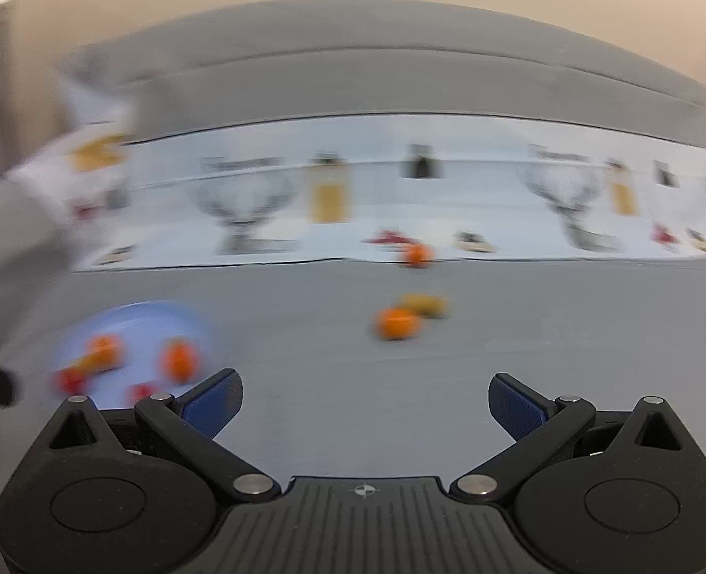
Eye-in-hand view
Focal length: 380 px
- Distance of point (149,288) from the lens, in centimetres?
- approx. 49 cm
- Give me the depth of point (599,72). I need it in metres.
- approx. 0.60 m
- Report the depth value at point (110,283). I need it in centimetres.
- approx. 50 cm
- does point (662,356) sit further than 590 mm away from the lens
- no
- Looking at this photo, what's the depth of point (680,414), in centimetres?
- approx. 28 cm
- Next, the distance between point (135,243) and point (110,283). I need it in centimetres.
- approx. 14 cm
